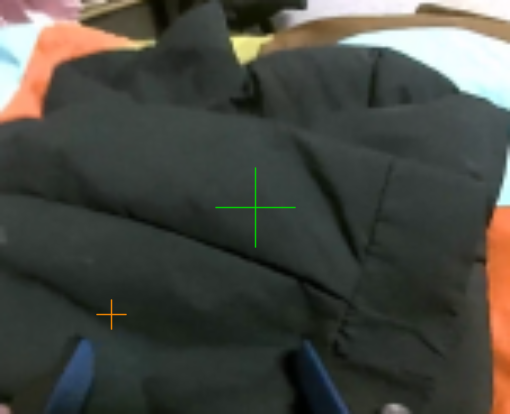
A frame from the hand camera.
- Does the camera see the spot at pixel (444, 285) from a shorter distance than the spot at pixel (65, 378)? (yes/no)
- No
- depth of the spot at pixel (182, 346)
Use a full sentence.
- From the viewpoint of this photo, the spot at pixel (182, 346) is 4.6 inches away.
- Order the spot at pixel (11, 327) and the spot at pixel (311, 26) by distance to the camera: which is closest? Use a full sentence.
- Weighing the spot at pixel (11, 327) against the spot at pixel (311, 26) for camera distance, the nearer is the spot at pixel (11, 327).
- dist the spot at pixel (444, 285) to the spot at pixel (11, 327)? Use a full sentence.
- The Euclidean distance from the spot at pixel (444, 285) to the spot at pixel (11, 327) measures 6.7 inches.
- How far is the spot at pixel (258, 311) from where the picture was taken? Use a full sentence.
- The camera sees the spot at pixel (258, 311) at a depth of 4.6 inches.
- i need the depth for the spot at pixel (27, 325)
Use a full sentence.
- The camera sees the spot at pixel (27, 325) at a depth of 4.6 inches.
